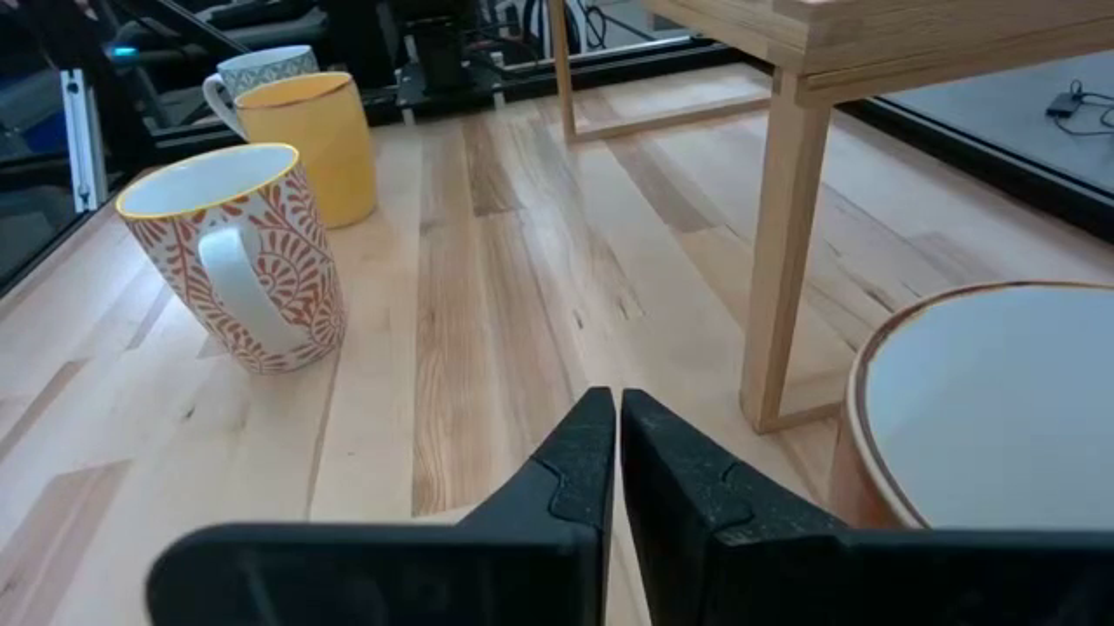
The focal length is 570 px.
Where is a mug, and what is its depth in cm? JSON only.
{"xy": [221, 219], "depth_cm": 26.0}
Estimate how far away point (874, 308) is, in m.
0.306
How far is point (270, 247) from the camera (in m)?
0.280
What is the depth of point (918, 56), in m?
0.164
